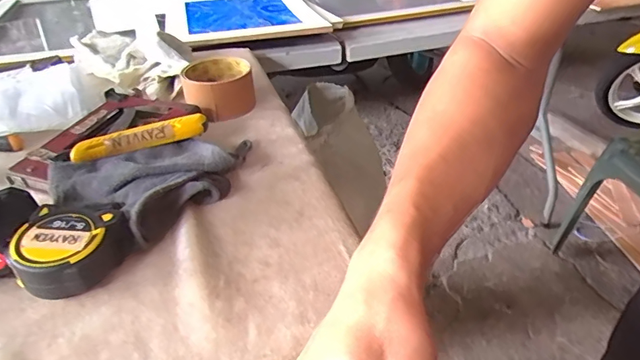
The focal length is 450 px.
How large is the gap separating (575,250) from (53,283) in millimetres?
1489

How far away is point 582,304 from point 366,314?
1273 mm

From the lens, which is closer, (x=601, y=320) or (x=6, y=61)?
(x=6, y=61)

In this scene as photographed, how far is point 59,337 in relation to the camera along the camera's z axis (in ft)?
0.976

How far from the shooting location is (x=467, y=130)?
0.280 metres

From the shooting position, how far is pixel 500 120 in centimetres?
29.6

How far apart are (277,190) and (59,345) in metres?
0.208

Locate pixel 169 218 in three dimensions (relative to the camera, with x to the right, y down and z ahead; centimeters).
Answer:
(-12.8, 3.3, 38.4)

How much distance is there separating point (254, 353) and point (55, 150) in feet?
1.070

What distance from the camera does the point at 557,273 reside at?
1340mm

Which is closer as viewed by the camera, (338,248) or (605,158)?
(338,248)

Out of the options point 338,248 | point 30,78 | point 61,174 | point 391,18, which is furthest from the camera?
point 391,18

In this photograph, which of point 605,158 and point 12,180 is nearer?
point 12,180

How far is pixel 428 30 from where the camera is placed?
0.905 m

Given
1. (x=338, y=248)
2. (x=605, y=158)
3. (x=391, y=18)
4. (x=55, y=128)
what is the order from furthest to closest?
(x=605, y=158)
(x=391, y=18)
(x=55, y=128)
(x=338, y=248)

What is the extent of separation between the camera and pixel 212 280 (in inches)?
12.92

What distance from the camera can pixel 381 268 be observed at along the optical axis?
0.212 m

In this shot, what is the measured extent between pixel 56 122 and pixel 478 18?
456 millimetres

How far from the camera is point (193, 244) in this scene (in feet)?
1.172

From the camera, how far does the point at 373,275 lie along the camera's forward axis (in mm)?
210

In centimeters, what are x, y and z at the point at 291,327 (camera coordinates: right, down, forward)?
(-1.9, 9.8, 29.8)

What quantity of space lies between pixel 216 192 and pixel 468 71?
0.231 metres

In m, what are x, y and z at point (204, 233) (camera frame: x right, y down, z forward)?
(-0.096, 0.044, 0.371)
